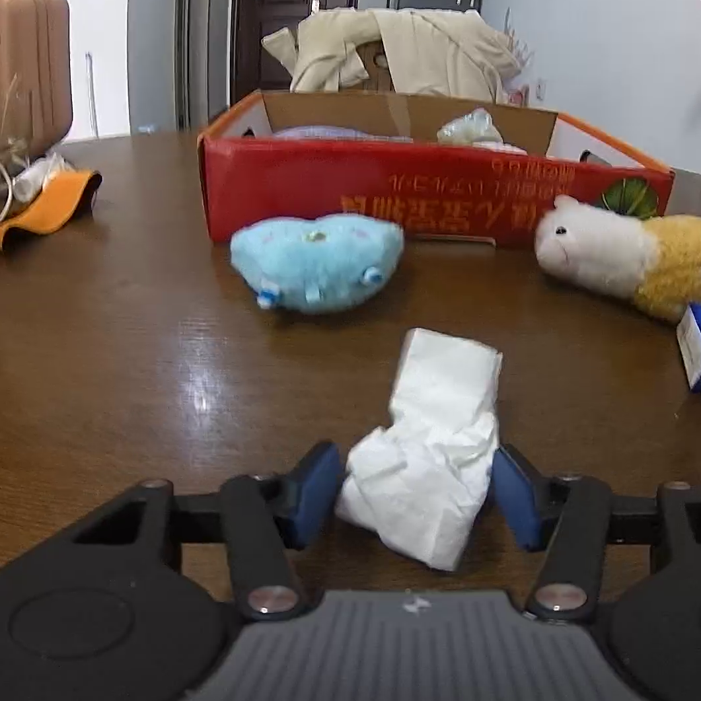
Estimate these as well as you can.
<question>Estimate the camera's range to the light blue plush. Report lengths in mm. Roughly is fine.</question>
<answer>Somewhere near 224 millimetres.</answer>
<question>Estimate the camera's range to the red cardboard box. Report lengths in mm. Roughly is fine.</question>
<answer>Somewhere near 295 millimetres.</answer>
<question>Estimate the camera's range to the orange strap. Report lengths in mm. Roughly is fine.</question>
<answer>Somewhere near 313 millimetres.</answer>
<question>Estimate the camera's range to the crumpled white tissue. Report lengths in mm. Roughly is fine.</question>
<answer>Somewhere near 146 millimetres.</answer>
<question>So how far is the red cardboard box at (421, 191) from the light blue plush at (316, 263)? Report lengths in mm. Roughly is fine.</question>
<answer>~103 millimetres</answer>
<question>Looking at this picture, how long is the light blue plush? Report lengths in mm. Roughly is fine.</question>
<answer>85 millimetres.</answer>
<question>From the orange strap at (38, 211), how far is the crumpled white tissue at (435, 442)? Report lengths in mm. Roughly is fine.</question>
<answer>Straight line: 388 millimetres.</answer>
